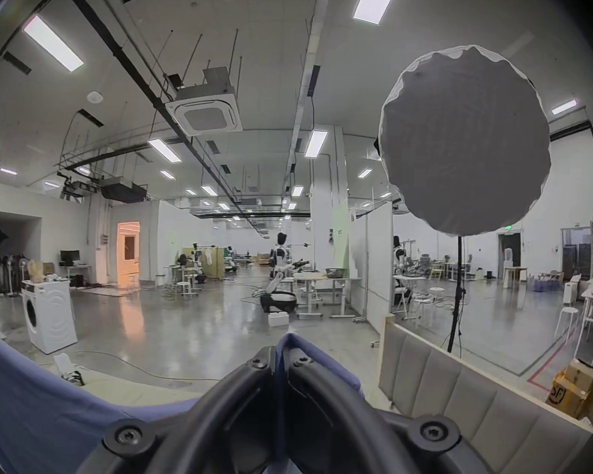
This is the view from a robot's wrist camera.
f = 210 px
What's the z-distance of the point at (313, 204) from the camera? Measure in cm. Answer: Approximately 618.3 cm
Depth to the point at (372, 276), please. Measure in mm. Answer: Approximately 3086 mm
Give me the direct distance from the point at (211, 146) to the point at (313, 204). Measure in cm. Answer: Approximately 422.0 cm
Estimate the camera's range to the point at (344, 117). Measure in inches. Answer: Approximately 219.1 in
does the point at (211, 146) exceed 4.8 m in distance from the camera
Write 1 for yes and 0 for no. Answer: 1
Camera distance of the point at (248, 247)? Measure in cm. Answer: Approximately 719.6 cm
